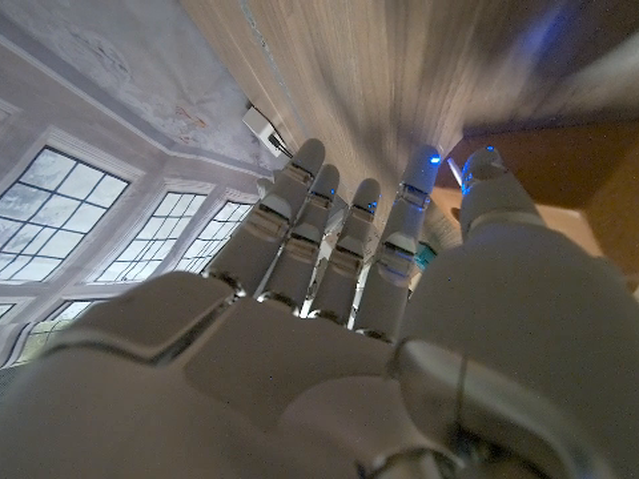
(1) Guess how far the point at (196, 36) is from the lens. A rough figure will do.
Solution: roughly 593 mm
(2) Along the camera's depth axis, how much farther is the point at (120, 93) than the wooden block near (583, 200)? A rough figure will do.
Solution: roughly 457 mm
(3) What's the as-the-crow-flies distance from the wooden block near (583, 200) to the point at (587, 121)? A rough figure will do.
Solution: roughly 43 mm
(4) Out of the point at (587, 121) and the point at (96, 39), which one is the farther away?
Solution: the point at (96, 39)
